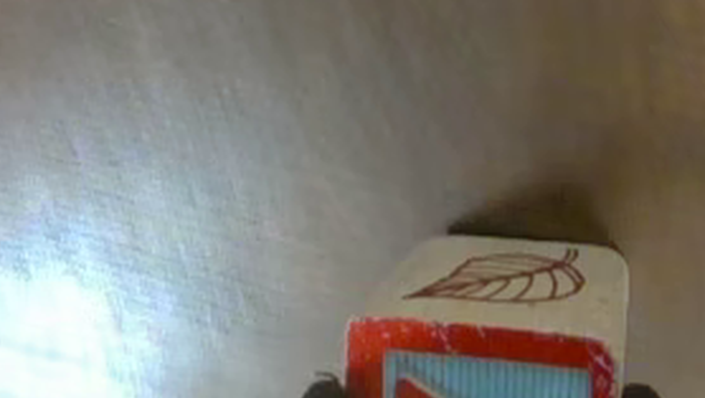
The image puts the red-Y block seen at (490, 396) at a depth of 82 mm.
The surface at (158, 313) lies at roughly 147 mm from the camera.
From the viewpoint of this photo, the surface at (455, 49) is 111 mm away.
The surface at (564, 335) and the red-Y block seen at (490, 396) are 9 mm apart.
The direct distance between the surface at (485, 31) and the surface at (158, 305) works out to 74 mm.
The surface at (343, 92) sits 120 mm from the camera.
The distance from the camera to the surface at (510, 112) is 110 mm.
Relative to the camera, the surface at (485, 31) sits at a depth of 108 mm.
